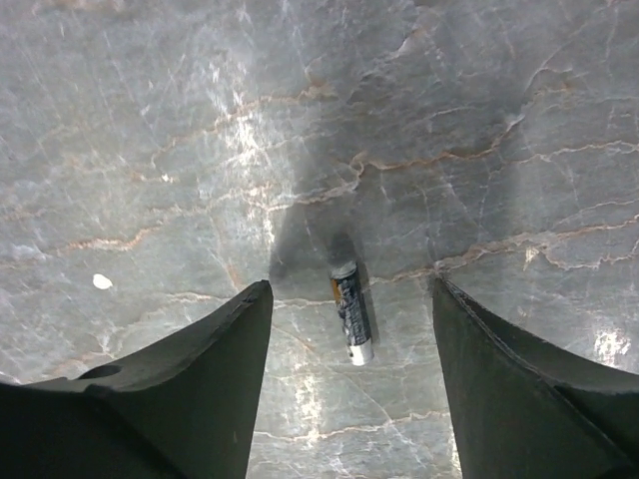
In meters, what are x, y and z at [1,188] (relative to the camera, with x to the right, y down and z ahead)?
(-0.112, -0.018, 0.161)

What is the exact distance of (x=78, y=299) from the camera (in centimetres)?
17.9

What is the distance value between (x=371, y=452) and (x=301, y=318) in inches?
3.01

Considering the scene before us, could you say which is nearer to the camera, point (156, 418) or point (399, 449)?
point (156, 418)

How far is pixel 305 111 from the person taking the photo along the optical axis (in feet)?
0.430

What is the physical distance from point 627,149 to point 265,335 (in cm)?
12.2

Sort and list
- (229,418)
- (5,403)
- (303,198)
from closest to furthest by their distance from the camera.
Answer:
(5,403)
(229,418)
(303,198)

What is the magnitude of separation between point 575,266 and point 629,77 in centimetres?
6.0

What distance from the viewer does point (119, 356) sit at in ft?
0.619

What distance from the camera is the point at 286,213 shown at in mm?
147

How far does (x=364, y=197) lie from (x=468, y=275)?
0.046 meters

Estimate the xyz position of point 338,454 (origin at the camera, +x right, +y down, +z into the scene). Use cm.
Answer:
(0.9, 9.8, 19.4)

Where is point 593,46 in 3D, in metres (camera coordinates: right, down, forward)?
(0.074, -0.052, 0.110)

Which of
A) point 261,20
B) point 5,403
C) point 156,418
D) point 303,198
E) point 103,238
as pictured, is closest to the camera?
point 5,403

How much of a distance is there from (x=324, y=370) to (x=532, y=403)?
119 mm

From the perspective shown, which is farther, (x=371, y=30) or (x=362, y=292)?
(x=362, y=292)

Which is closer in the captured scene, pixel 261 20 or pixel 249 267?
pixel 261 20

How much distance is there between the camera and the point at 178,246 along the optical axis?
6.29 inches

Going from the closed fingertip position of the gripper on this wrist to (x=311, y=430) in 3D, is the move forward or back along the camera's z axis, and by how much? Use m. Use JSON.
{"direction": "forward", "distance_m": 0.042}

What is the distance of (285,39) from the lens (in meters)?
0.123

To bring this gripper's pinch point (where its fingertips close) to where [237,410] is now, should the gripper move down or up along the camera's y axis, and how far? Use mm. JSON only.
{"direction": "down", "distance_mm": 24}

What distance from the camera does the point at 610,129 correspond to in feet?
0.386

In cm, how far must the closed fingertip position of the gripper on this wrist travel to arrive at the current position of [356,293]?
0.5

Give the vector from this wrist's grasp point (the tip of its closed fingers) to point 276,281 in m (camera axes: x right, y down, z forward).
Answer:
(-0.027, -0.002, 0.010)

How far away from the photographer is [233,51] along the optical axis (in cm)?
12.7

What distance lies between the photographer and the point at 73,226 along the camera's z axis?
16.3 cm

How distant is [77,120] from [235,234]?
2.41 inches
